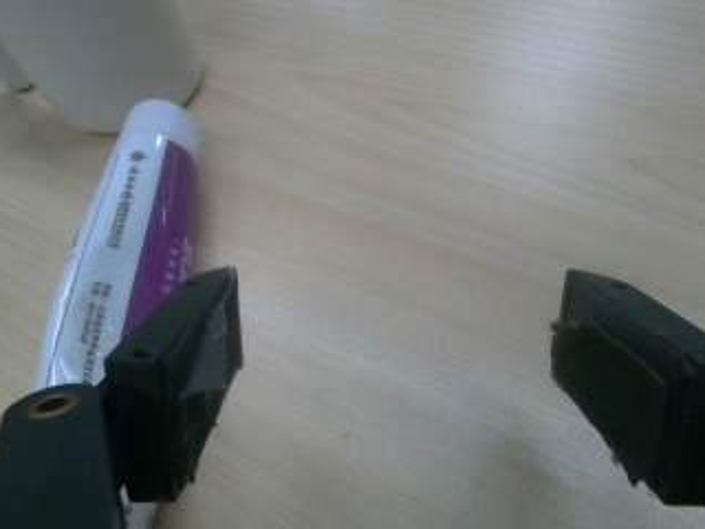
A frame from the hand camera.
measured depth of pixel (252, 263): 16.5 centimeters
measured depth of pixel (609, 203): 16.3 centimeters
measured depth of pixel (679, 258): 14.8 centimeters
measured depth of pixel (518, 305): 14.5 centimeters
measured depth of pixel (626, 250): 15.2 centimeters
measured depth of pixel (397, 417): 13.0 centimeters
